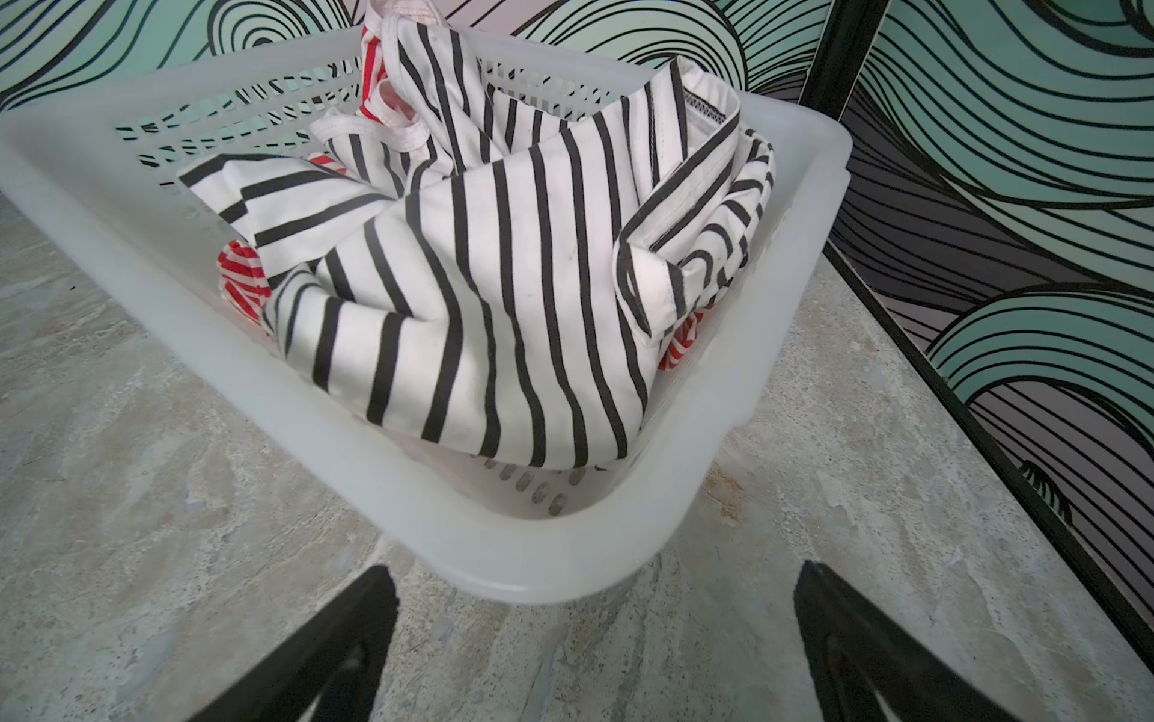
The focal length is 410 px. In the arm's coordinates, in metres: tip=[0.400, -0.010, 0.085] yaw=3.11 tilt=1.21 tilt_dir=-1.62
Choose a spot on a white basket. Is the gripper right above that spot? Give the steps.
White basket: at (437, 531)
Going straight down, the gripper lands at: (587, 588)
Offset right in the image ≈ -0.030 m
Offset up in the image ≈ 0.004 m
Image right, in the arm's axes = (cos(yaw), sin(yaw)) = (cos(3.11), sin(3.11)) = (-1.000, 0.032)
Image up, in the arm's axes = (-sin(yaw), cos(yaw)) = (-0.032, -1.000)
Move = offset right · image right + offset up · image up = -0.030 · (-1.000, 0.032) + 0.004 · (-0.032, -1.000) = (0.030, -0.005) m
Goal = tip + move = (0.400, -0.010) + (0.030, -0.005) = (0.430, -0.015) m
Distance to move = √(0.030² + (-0.005)²) = 0.030 m
Lined up (within 0.02 m)? 0.030 ≥ 0.02, so no
